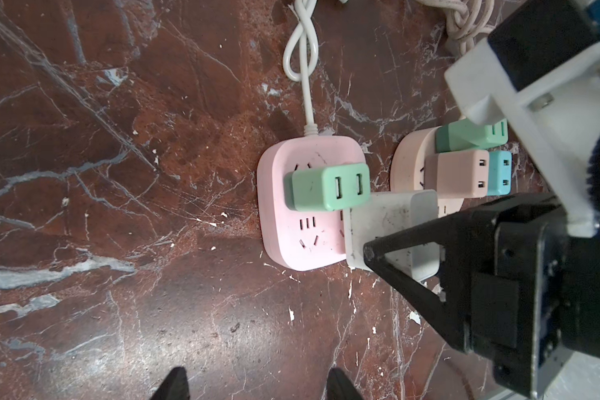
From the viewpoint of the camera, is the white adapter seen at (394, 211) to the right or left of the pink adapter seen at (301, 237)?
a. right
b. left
a
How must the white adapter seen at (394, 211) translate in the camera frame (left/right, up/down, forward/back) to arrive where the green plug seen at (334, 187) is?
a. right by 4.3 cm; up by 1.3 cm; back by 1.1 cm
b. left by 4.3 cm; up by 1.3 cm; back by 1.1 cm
b
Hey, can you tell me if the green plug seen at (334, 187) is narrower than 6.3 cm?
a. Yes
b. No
a
